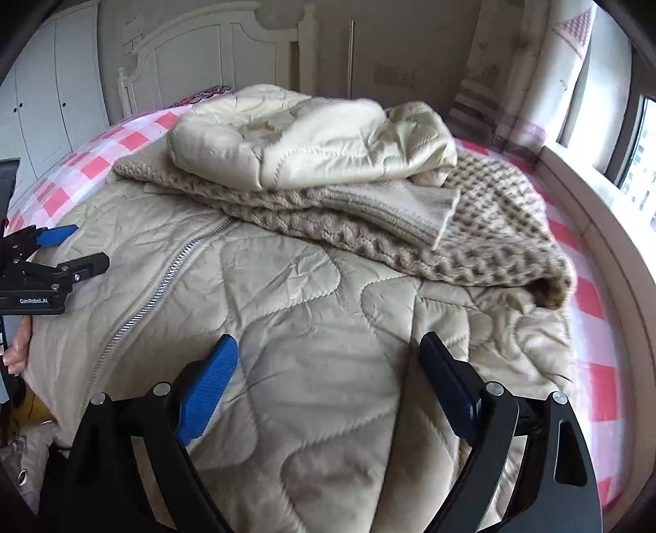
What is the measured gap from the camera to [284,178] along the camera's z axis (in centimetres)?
14.5

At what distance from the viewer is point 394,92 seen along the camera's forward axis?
0.866 m

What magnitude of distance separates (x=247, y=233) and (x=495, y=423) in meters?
0.161

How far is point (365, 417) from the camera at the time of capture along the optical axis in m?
0.087

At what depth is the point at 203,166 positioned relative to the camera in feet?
0.481

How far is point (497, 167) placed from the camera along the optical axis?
0.609ft

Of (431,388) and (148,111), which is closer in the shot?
(431,388)

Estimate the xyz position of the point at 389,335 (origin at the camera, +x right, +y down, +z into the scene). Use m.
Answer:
(0.028, 0.030, 0.115)

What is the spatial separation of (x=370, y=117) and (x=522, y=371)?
0.215m

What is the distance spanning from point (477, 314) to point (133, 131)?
648 mm

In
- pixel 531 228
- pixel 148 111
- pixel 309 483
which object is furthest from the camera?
pixel 148 111

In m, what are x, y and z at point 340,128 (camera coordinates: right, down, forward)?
(0.007, -0.105, 0.167)

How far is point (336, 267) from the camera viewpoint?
0.456 feet

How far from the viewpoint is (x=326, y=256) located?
0.476 feet

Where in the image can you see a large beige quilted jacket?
(287, 312)

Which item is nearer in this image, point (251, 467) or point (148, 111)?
point (251, 467)

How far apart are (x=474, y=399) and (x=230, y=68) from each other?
143.3 centimetres

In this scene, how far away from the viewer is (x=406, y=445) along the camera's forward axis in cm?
7.9
